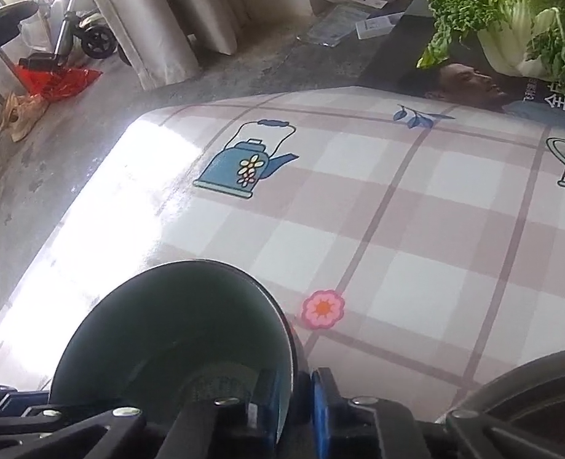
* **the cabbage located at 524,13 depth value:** 11 inches
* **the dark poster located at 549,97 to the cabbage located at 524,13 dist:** 3 inches
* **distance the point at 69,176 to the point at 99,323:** 53 inches
